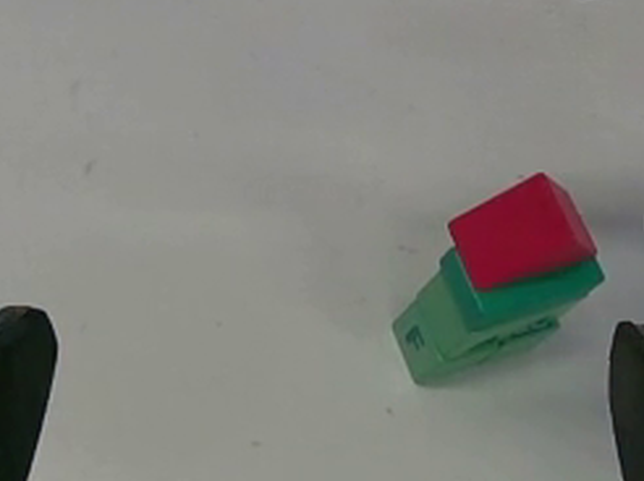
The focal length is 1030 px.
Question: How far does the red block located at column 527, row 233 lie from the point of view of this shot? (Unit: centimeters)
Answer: 37.4 centimeters

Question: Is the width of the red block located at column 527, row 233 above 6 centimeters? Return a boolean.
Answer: False

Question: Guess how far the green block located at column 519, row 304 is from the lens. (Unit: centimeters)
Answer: 38.9 centimeters

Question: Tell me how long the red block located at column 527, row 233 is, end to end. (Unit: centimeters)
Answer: 4.6 centimeters

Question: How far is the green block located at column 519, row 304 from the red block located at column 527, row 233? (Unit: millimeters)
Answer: 31 millimeters

